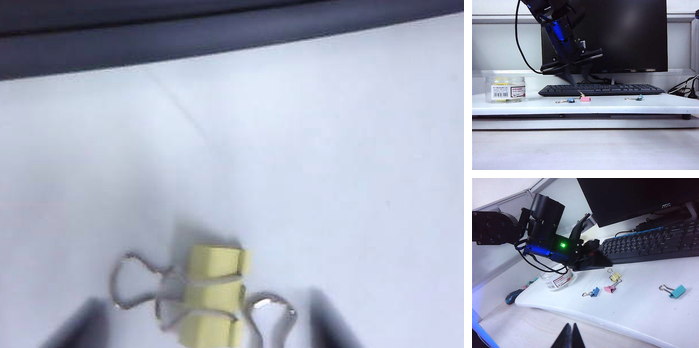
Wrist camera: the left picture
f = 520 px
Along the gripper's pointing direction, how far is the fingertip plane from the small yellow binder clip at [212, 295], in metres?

0.032 metres

